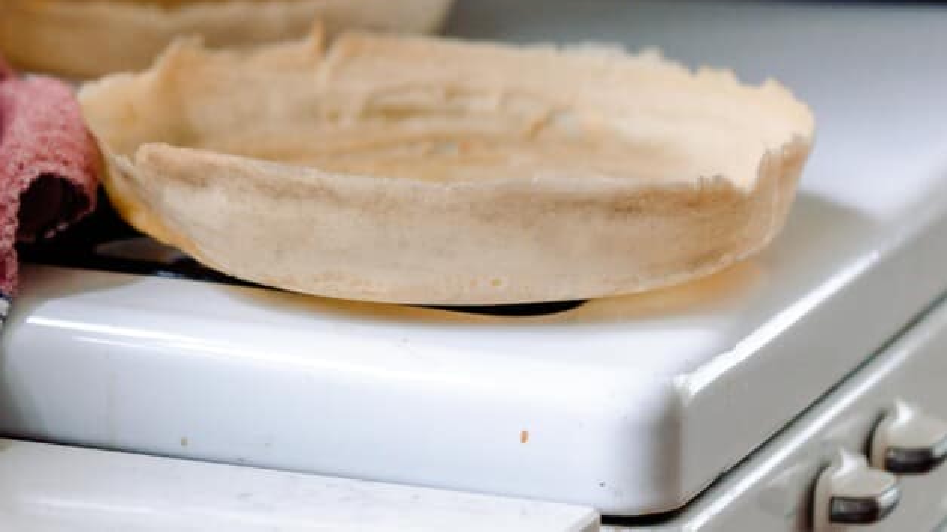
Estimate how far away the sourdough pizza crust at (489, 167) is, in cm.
173.6
